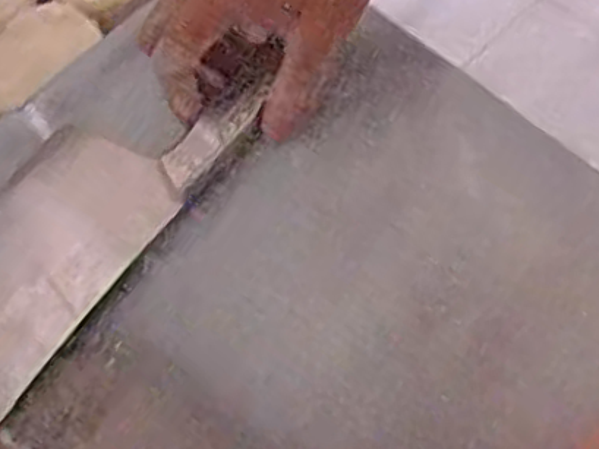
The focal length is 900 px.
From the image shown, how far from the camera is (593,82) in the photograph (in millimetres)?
1436

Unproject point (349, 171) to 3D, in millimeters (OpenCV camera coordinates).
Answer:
(24, -26, 440)

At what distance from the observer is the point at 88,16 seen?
532mm

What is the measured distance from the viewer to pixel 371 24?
432mm

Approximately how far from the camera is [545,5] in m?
1.442

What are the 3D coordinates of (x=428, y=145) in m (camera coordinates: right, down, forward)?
(0.064, -0.039, 0.442)

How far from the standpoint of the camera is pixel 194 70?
42.4 cm

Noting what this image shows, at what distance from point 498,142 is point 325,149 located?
8.6 centimetres

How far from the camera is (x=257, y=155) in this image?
1.418 feet

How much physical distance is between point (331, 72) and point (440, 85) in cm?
5.4

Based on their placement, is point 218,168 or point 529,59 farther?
point 529,59

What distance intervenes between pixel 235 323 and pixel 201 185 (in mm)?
66

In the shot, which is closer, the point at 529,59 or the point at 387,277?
the point at 387,277

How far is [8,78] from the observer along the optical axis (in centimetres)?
52.0

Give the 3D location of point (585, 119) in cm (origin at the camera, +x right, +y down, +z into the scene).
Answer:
(45.8, -17.0, 144.1)

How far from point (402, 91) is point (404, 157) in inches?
1.28

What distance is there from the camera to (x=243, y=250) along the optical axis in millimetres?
429

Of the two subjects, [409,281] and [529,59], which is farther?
[529,59]

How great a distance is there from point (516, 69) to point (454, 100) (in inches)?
42.10

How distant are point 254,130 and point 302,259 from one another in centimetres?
6.6

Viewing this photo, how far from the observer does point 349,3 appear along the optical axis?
0.429m
